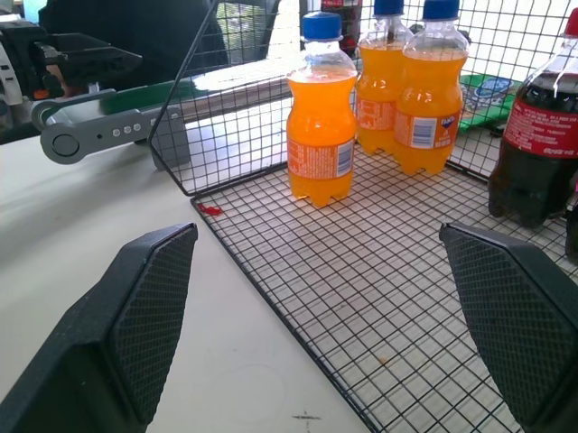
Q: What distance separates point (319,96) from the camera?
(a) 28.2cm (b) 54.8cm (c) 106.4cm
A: (a) 28.2cm
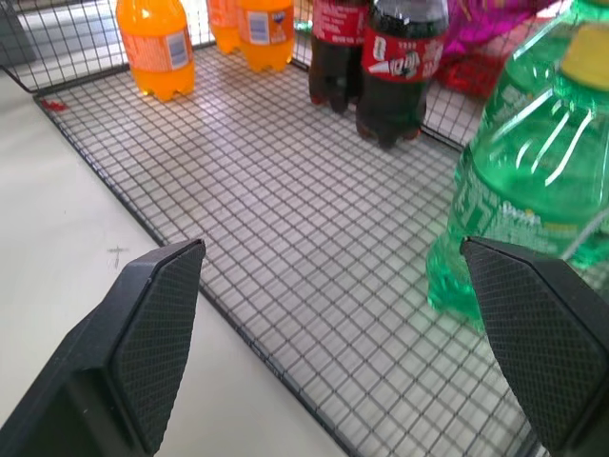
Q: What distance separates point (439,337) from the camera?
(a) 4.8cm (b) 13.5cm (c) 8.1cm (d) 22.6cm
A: (d) 22.6cm
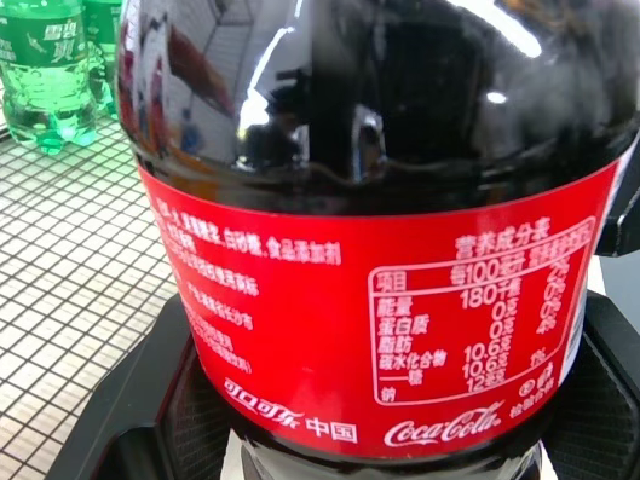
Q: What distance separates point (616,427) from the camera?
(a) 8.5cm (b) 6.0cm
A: (b) 6.0cm
